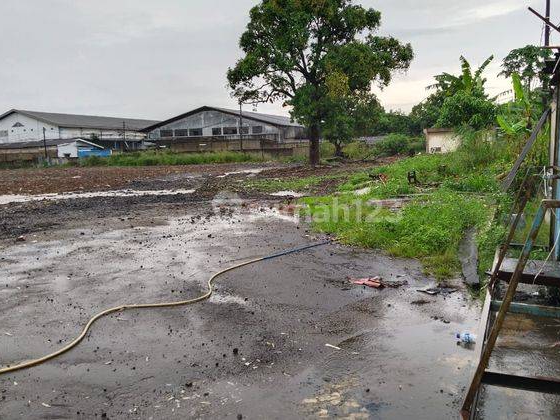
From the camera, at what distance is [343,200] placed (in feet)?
45.2

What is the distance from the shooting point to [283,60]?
2784 centimetres

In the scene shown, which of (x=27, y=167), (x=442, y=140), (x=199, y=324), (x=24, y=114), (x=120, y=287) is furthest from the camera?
(x=24, y=114)

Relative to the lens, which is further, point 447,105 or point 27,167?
point 27,167

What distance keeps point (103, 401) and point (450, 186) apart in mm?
12127

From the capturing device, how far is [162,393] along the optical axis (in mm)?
4011

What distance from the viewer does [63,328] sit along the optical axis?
5473 millimetres

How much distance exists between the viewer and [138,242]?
9855 millimetres

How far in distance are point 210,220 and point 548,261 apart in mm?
8213

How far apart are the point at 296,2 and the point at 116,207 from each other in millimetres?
17105

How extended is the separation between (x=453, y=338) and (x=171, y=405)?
2.81 metres

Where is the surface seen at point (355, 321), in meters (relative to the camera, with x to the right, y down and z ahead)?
(0.84, 1.24, 5.47)

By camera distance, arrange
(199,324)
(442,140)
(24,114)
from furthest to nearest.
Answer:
(24,114) > (442,140) > (199,324)

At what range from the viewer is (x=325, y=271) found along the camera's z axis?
7442 mm

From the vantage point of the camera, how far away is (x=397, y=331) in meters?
5.16

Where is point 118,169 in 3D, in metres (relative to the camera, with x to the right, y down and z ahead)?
(-12.69, -3.20, 39.76)

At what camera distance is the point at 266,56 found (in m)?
28.4

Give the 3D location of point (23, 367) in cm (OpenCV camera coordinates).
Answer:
(-228, 141, 455)

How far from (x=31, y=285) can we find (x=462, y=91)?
21.7 meters

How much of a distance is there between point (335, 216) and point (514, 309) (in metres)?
6.98

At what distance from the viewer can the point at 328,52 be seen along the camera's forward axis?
27812 mm

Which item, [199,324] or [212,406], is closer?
[212,406]

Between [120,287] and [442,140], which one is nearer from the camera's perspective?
[120,287]
